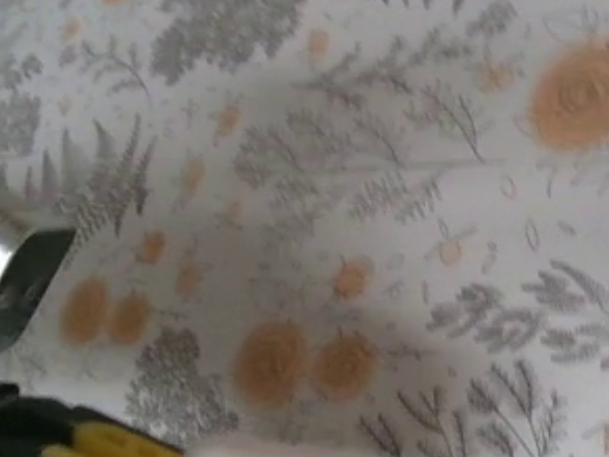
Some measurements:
- deeper object, pixel x=376, y=128 vs pixel x=516, y=382: pixel x=376, y=128
- deeper object, pixel x=507, y=424 vs pixel x=94, y=276: pixel x=94, y=276
- deeper object, pixel x=518, y=174 vs pixel x=539, y=422: pixel x=518, y=174
- lens-to-pixel x=34, y=282 distance: 23.3 centimeters
